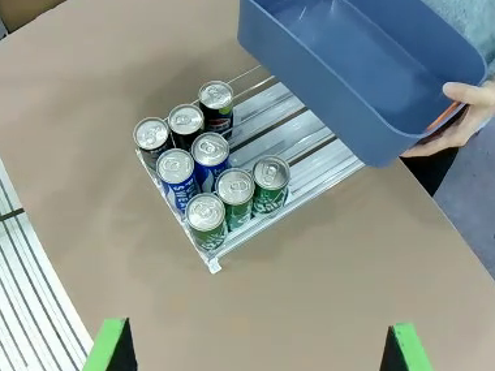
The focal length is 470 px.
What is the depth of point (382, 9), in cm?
58.9
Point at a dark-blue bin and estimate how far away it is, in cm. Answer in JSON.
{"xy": [347, 37], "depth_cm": 61.4}
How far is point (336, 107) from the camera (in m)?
0.523
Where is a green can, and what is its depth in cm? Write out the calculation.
Pixel: (205, 210)
Edge pixels: (188, 224), (224, 220)
Size in pixels = √((224 − 188)² + (224 − 220)²) = 36 px
Real size ≈ 4.7 cm
Depth = focal length × real size ÷ size in pixels = 470 × 4.7 ÷ 36 = 61.4 cm
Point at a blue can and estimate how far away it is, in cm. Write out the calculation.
Pixel: (176, 167)
Edge pixels: (163, 186), (193, 174)
Size in pixels = √((193 − 163)² + (186 − 174)²) = 32 px
Real size ≈ 4.4 cm
Depth = focal length × real size ÷ size in pixels = 470 × 4.4 ÷ 32 = 64.6 cm
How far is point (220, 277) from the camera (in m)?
0.718
